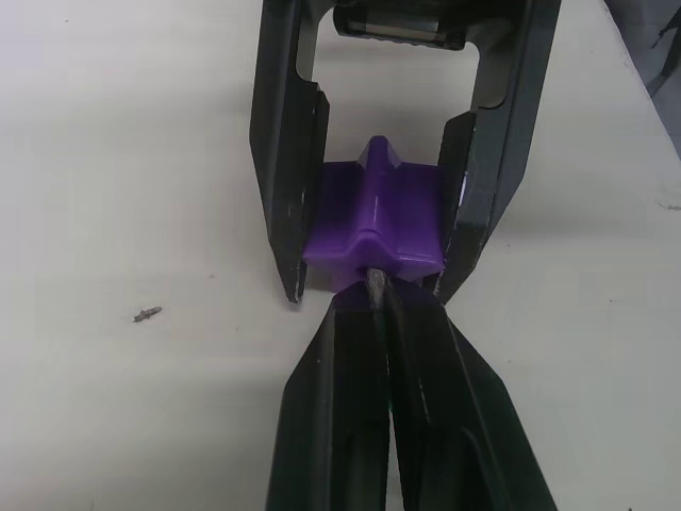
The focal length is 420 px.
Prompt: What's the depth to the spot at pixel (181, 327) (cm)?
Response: 10.3 centimetres

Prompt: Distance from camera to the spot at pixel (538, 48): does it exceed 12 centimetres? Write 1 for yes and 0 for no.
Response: 0

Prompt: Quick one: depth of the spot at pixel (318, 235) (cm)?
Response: 9.6 centimetres

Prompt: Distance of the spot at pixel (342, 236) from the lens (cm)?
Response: 9.4 centimetres

